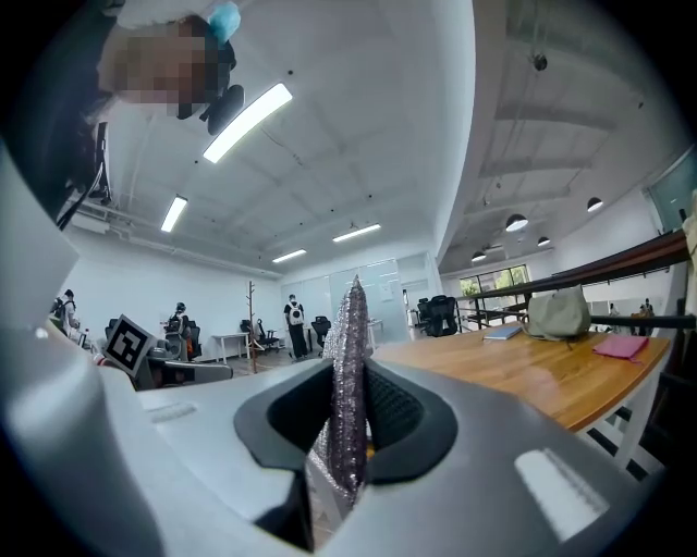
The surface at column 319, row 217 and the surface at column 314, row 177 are 1.4 meters apart.
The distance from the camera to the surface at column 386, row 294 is 4.5 meters.
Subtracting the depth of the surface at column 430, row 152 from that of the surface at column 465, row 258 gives 3.6 meters.
